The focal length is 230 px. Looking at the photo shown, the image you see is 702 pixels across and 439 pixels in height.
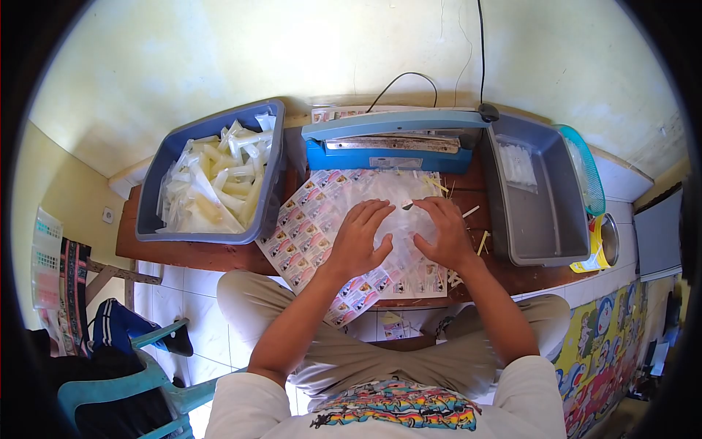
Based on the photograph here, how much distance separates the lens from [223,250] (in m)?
0.529

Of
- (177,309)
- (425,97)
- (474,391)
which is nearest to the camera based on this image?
(474,391)

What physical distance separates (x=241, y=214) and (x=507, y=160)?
0.705 meters

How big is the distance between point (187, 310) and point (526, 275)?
4.316 feet

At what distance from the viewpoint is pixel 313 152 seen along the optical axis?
48.9 centimetres

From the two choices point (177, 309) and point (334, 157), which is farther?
point (177, 309)

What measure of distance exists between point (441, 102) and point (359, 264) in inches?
18.38

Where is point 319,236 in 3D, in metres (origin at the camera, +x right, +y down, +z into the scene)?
(-0.080, 0.019, 0.507)

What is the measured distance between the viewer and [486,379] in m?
0.340

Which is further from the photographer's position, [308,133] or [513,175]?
[513,175]

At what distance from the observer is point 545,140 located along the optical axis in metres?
0.461

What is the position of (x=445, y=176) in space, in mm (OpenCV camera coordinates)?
(231, -131, 526)

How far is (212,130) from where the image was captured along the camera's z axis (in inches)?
20.15

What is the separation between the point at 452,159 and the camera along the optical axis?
471mm

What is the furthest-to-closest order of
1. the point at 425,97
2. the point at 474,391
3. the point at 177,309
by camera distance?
the point at 177,309
the point at 425,97
the point at 474,391

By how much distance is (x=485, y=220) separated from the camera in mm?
492

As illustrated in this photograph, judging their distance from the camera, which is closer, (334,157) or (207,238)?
(207,238)

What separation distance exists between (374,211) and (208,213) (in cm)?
38.8

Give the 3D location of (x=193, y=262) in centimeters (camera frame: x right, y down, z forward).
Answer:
(-47.4, 10.0, 53.4)

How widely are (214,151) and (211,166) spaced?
0.050m

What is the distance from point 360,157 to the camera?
503 mm

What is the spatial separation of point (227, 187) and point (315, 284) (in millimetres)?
349

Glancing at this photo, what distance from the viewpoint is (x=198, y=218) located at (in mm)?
442
